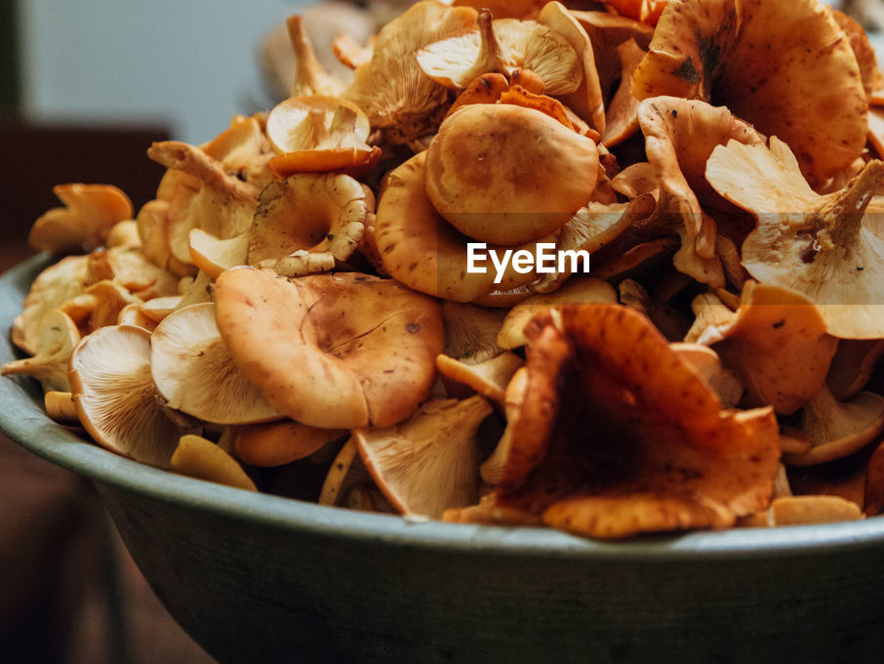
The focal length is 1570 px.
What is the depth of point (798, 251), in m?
0.475
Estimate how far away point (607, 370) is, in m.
0.426
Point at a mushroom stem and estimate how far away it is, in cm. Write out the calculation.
Location: (848, 207)
Edge pixels: (821, 248), (881, 161)
Size in pixels = √((881 − 821)² + (248 − 161)²) = 106 px
Real size ≈ 3.2 cm
Depth = focal length × real size ÷ size in pixels = 1570 × 3.2 ÷ 106 = 47.4 cm
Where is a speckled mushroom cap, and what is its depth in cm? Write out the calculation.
Location: (763, 63)
Edge pixels: (671, 1), (865, 134)
Size in pixels = √((865 − 671)² + (134 − 1)²) = 235 px
Real size ≈ 7.6 cm
Depth = focal length × real size ÷ size in pixels = 1570 × 7.6 ÷ 235 = 50.8 cm
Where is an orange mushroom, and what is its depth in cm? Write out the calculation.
Location: (627, 433)
Edge pixels: (512, 382), (770, 497)
Size in pixels = √((770 − 512)² + (497 − 382)²) = 282 px
Real size ≈ 7.6 cm
Depth = focal length × real size ÷ size in pixels = 1570 × 7.6 ÷ 282 = 42.3 cm
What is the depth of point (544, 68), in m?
0.514
